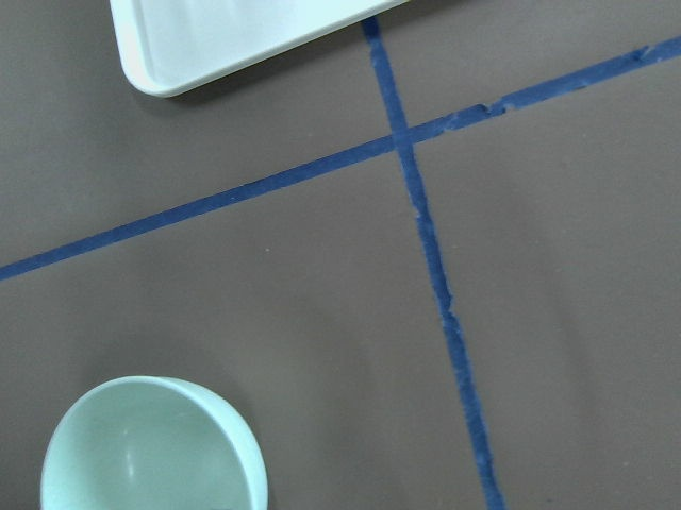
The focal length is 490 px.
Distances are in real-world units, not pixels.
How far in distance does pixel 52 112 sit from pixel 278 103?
0.18 meters

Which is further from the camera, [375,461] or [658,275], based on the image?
[375,461]

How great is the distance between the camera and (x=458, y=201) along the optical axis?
11.09 inches

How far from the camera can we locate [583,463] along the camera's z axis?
0.847ft

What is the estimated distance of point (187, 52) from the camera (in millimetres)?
331

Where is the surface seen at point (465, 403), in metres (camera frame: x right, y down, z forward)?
(0.069, 0.084, 0.276)

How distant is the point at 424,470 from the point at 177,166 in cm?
24.7

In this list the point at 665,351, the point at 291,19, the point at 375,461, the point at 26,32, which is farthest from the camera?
the point at 26,32

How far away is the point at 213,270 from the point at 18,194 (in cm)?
17.4

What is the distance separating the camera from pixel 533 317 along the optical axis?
0.880 feet

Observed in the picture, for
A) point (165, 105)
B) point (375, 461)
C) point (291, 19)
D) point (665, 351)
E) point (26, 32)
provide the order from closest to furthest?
1. point (665, 351)
2. point (375, 461)
3. point (291, 19)
4. point (165, 105)
5. point (26, 32)

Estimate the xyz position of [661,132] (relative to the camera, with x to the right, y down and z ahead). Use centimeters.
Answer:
(16.6, -6.3, 25.6)

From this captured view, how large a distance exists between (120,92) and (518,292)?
0.976 ft

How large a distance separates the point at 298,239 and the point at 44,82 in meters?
0.24

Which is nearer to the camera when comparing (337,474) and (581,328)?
(581,328)

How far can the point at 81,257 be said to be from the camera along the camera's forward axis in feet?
1.15

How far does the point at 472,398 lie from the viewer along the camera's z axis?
0.28m

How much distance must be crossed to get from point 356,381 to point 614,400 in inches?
5.44

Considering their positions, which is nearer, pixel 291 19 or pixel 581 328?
pixel 581 328

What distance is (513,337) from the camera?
270mm

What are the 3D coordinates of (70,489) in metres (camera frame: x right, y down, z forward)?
(-0.162, 0.141, 0.293)

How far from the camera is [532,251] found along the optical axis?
0.27m

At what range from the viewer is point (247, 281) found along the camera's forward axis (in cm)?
31.5
